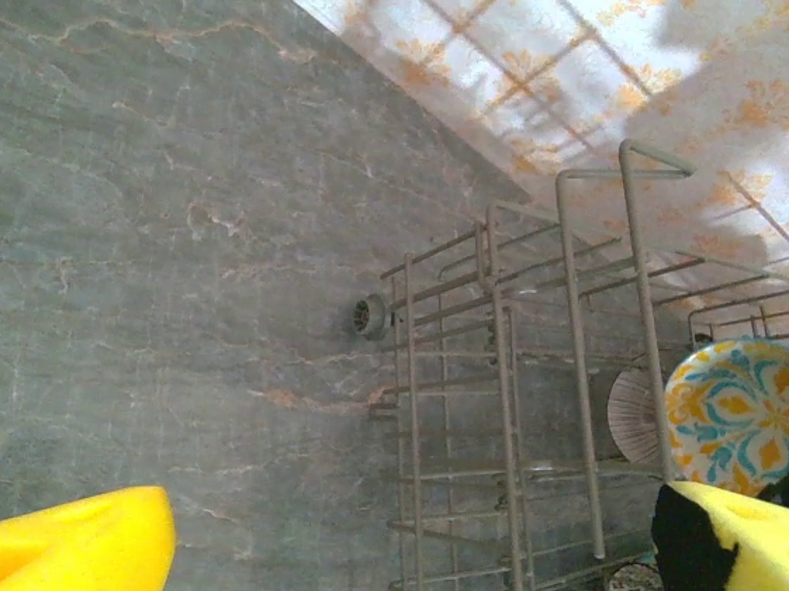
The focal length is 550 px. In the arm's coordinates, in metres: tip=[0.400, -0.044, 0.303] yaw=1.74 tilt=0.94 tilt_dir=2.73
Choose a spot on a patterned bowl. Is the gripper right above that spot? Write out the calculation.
Patterned bowl: pixel (755, 411)
Spot straight below the gripper: (116, 485)
Error right in the picture: about 0.380 m
Error up in the picture: about 0.046 m
Picture right, in the arm's axes = (cos(yaw), sin(yaw)) = (cos(1.74), sin(1.74)) = (-0.168, 0.986)
Picture up, in the arm's axes = (-sin(yaw), cos(yaw)) = (-0.986, -0.168)
Move = error right * picture right + error up * picture up = 0.380 * (-0.168, 0.986) + 0.046 * (-0.986, -0.168) = (-0.109, 0.367) m
Goal = tip + move = (0.400, -0.044) + (-0.109, 0.367) = (0.291, 0.323) m
Length of the move = sqrt((-0.109)^2 + 0.367^2) = 0.383 m
Lined up (within 0.02 m)? 0.383 >= 0.02, so no
